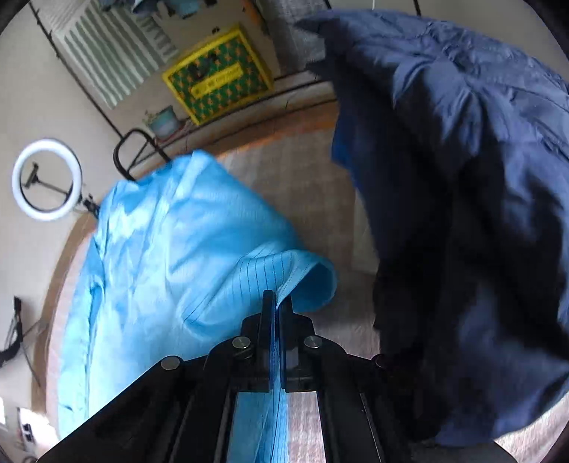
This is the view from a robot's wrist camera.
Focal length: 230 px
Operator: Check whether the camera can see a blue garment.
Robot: yes
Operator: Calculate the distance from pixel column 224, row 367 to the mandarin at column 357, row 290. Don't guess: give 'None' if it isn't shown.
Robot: None
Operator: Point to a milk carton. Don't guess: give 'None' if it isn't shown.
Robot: None
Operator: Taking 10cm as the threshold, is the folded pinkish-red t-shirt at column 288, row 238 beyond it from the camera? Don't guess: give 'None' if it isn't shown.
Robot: None
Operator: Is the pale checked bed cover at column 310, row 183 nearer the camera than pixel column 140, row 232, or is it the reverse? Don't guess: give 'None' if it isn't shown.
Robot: the pale checked bed cover at column 310, row 183
